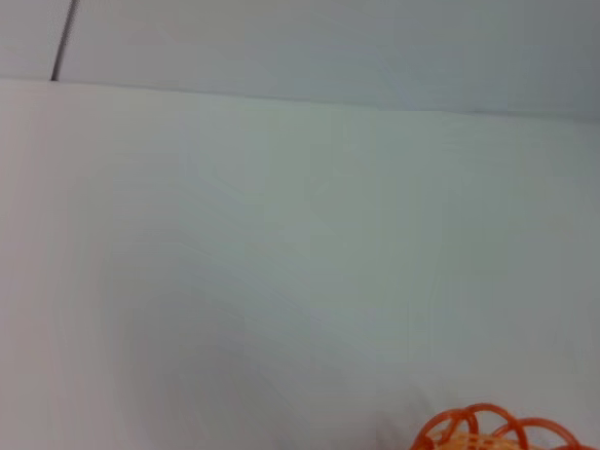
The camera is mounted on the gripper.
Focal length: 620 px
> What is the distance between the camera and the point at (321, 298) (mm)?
Roughly 337 mm.
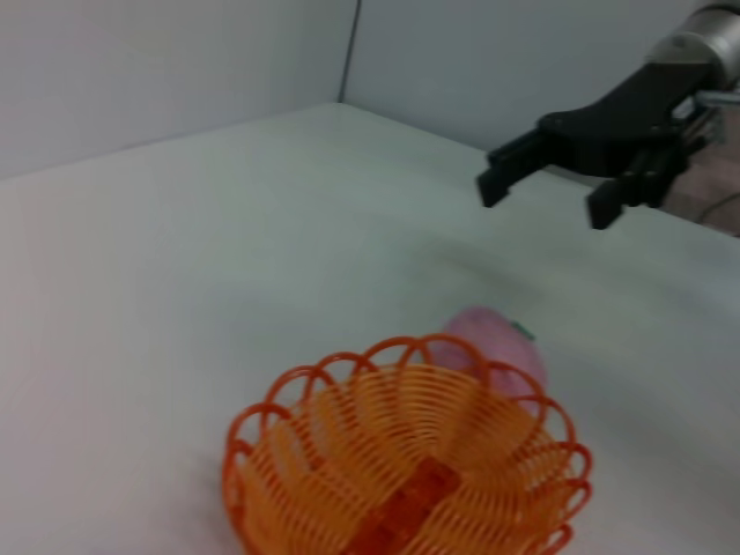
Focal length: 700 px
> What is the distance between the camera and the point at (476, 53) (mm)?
Roughly 783 mm.
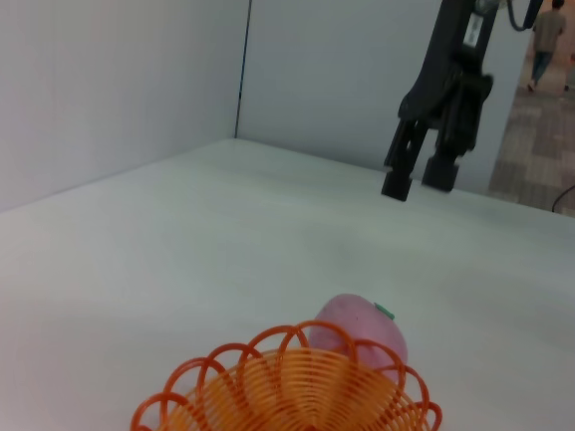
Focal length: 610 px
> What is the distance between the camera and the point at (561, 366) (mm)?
Roughly 422 mm.
